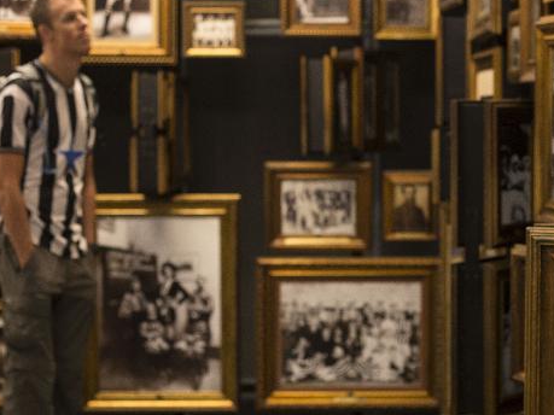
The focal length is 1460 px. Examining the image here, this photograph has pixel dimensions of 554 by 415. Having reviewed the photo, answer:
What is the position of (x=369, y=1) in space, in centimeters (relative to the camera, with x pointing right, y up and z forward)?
(49, 108, 765)

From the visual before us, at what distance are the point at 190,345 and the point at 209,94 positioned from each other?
1319 mm

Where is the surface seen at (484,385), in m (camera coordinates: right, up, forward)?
(0.70, -0.60, 4.91)

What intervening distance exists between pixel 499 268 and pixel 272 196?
9.34 feet

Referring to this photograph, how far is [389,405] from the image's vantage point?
294 inches

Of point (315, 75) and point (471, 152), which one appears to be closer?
point (471, 152)

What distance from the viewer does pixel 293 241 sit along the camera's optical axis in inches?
302

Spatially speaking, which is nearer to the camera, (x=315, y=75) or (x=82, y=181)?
(x=82, y=181)

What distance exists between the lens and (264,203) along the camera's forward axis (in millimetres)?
7695

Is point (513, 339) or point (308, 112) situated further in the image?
point (308, 112)

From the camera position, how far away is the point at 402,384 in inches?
296

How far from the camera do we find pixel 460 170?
4.81 meters

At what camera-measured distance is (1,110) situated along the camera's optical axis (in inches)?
204

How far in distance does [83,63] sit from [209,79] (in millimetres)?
652

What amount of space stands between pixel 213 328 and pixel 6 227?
258 centimetres

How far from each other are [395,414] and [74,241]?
2.97 metres

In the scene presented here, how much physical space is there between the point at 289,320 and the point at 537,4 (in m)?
3.24

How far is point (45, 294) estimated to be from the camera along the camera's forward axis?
5.24 m

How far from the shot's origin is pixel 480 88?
5.92m

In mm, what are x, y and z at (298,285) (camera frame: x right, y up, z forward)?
(113, -405, 7603)

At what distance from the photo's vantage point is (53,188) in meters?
5.25
